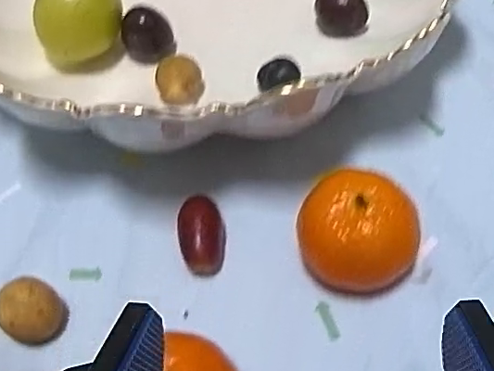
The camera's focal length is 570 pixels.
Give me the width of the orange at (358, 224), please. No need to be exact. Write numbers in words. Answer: Forty-six millimetres
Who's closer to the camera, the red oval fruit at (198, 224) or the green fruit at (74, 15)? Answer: The red oval fruit
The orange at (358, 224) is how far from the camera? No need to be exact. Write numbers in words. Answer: Two hundred two millimetres
